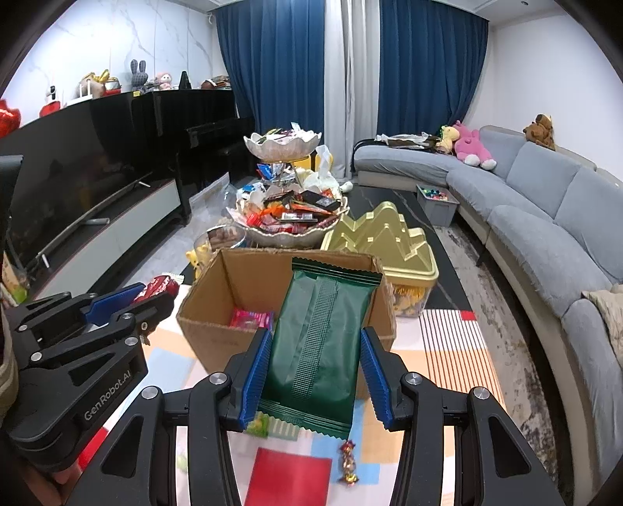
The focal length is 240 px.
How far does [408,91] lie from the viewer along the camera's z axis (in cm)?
185.1

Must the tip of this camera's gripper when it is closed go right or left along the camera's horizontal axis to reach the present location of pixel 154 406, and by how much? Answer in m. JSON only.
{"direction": "left", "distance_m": 0.054}

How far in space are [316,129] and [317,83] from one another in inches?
20.28

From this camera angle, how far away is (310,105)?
2049mm

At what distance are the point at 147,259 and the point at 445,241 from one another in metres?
1.988

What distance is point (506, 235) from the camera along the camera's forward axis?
0.838 m

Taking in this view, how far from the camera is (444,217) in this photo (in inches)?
59.74

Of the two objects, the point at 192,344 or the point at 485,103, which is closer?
the point at 192,344

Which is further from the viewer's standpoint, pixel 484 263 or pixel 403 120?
pixel 403 120

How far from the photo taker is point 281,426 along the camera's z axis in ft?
0.894

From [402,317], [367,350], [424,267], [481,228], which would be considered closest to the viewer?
[367,350]

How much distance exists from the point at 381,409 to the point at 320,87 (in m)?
2.635

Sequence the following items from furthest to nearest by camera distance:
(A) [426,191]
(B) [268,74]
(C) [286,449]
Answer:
(B) [268,74] > (A) [426,191] > (C) [286,449]

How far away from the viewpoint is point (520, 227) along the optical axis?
0.757 meters

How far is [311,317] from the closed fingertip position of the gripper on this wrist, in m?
0.014

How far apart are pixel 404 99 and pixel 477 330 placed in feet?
8.288

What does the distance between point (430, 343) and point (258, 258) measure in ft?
1.064

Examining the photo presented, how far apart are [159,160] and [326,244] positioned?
173.9cm

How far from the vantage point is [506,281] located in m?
1.073

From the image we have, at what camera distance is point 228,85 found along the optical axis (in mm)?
1998

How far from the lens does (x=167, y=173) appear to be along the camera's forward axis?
1.474m

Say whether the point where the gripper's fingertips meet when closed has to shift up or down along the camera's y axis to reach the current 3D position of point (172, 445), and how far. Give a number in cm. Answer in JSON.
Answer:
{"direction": "down", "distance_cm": 2.4}

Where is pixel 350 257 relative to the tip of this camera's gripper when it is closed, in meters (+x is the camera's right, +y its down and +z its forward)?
(0.048, -0.051, 0.202)

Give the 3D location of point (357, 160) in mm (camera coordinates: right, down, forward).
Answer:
(328, -839, 1731)

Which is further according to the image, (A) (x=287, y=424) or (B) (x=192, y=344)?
(A) (x=287, y=424)

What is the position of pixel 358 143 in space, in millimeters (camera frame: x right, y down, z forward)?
(405, -1158, 2000)

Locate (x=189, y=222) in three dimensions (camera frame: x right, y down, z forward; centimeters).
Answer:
(-101.4, -37.0, 171.6)
